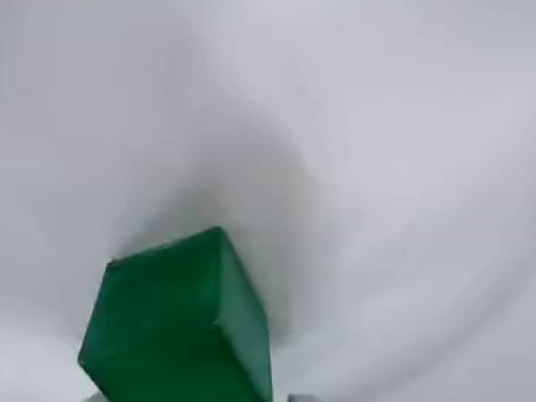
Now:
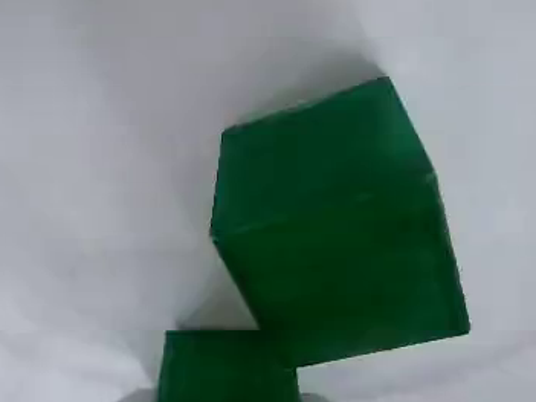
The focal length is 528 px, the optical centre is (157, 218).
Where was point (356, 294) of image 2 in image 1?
moved
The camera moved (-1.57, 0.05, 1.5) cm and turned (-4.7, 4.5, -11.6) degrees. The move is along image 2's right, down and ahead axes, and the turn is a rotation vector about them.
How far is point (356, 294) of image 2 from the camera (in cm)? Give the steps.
In image 1: it moved, so can't triangulate
Depth by eye ~ 7.1 cm
